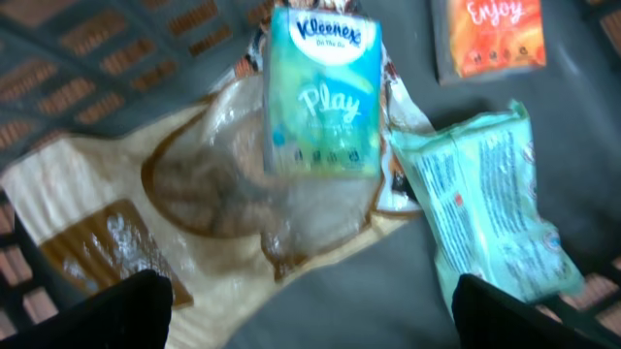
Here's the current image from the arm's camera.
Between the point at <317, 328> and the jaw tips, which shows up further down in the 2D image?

The point at <317, 328>.

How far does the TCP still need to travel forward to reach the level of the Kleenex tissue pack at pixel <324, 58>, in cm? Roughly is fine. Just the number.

7

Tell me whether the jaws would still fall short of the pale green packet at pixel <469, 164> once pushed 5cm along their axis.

Yes.

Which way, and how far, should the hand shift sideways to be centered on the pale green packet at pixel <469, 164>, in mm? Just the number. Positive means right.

85

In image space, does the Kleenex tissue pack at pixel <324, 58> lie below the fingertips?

No.

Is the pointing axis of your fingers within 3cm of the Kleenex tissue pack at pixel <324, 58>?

No.

